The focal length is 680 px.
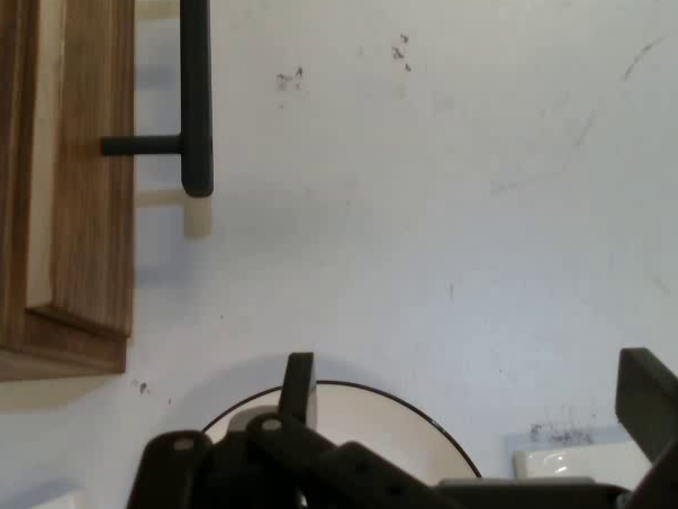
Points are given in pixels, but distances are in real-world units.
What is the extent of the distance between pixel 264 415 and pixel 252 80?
13.20 inches

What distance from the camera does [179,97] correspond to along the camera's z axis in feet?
1.427

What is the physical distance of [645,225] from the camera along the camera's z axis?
40.2 cm

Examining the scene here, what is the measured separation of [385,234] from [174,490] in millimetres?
309

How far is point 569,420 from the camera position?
0.377 m

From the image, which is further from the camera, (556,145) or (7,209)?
(556,145)

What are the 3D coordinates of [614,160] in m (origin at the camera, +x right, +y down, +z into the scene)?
(0.166, -0.057, 0.412)

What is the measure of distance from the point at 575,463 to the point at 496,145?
0.188 meters

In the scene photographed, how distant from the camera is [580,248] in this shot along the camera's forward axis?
400 millimetres

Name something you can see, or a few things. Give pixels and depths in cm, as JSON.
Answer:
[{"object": "white block", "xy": [560, 463], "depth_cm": 37.1}, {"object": "plate", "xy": [364, 426], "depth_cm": 37.8}, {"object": "box", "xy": [79, 207], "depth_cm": 32.4}]

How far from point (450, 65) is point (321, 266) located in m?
0.153

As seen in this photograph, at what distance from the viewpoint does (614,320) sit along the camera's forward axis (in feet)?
1.277

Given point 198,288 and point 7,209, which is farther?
point 198,288

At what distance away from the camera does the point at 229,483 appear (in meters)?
0.122

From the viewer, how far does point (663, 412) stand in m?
0.144

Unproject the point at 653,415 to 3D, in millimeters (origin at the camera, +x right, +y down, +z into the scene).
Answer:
(68, 35, 149)

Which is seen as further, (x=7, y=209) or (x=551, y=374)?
(x=551, y=374)

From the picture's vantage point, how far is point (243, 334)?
0.396 m
